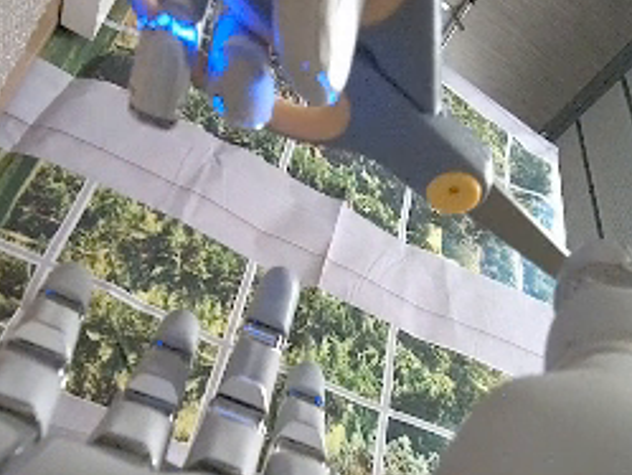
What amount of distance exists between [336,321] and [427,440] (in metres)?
0.169

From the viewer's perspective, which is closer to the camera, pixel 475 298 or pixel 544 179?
pixel 475 298

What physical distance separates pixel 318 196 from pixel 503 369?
1.081ft

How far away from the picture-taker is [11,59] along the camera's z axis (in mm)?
620

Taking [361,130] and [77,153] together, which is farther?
[77,153]

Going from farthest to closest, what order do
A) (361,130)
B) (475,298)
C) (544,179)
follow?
(544,179) > (475,298) > (361,130)

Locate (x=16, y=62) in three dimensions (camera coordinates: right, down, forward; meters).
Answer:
(-0.325, -0.170, 0.641)

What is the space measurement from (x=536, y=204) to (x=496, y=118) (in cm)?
19.4

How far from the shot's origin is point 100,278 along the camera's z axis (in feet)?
1.916

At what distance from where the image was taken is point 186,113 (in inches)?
30.56

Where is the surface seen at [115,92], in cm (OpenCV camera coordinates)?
(-25.6, -16.4, 74.9)

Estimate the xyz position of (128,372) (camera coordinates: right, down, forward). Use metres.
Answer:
(-0.186, 0.124, 0.540)

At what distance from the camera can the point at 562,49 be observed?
2.174m

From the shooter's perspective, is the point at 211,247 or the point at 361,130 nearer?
the point at 361,130

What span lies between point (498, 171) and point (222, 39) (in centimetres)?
96.0

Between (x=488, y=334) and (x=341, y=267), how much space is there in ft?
0.739

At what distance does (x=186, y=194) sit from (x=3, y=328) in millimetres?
257

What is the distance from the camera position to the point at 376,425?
620 mm

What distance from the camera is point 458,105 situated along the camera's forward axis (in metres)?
1.077

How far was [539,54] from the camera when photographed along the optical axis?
2.195 meters

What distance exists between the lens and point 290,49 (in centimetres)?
12.0

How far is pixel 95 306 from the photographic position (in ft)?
1.851

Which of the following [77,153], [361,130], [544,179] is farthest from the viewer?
[544,179]
